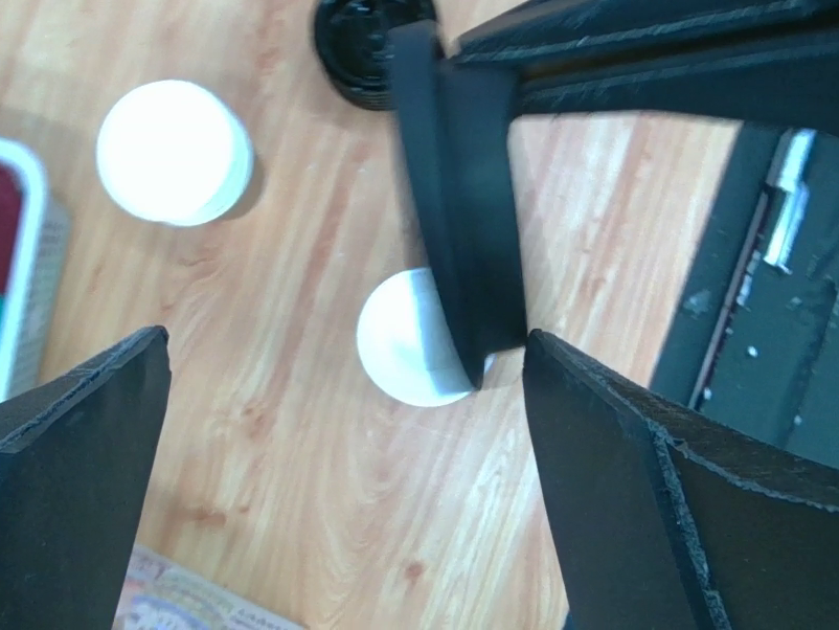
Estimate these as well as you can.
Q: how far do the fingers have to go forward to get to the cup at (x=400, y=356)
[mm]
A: 155
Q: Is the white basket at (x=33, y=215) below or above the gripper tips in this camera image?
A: above
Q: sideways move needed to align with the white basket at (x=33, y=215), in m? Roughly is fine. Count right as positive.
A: -0.22
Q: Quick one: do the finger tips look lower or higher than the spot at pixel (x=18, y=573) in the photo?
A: higher
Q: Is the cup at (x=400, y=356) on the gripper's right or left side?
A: right
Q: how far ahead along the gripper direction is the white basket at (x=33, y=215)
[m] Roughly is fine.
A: 0.24
